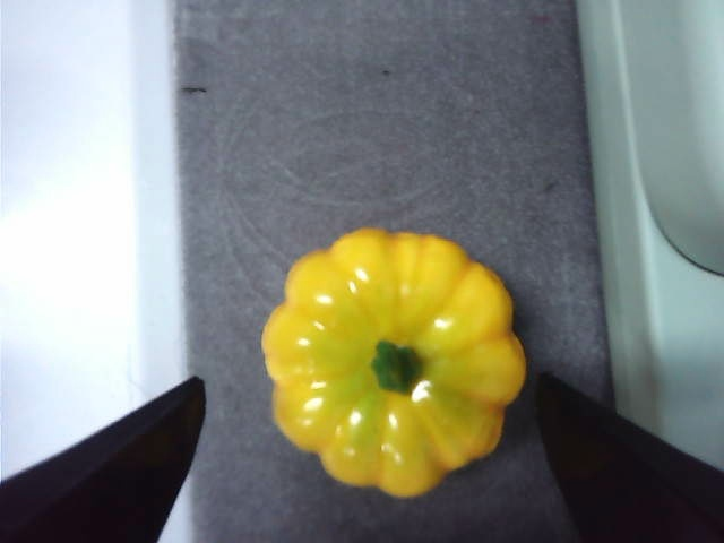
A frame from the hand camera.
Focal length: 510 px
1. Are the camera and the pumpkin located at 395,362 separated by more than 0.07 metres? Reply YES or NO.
YES
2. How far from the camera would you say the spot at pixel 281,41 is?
0.204 metres
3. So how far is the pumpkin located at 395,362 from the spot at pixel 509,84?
0.127 metres
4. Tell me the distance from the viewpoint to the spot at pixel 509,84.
0.201 metres
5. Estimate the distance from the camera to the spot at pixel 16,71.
0.204 metres
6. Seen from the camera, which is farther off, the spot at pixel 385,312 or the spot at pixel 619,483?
the spot at pixel 385,312
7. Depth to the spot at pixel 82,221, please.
0.198 metres
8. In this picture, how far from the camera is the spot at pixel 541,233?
0.196 metres
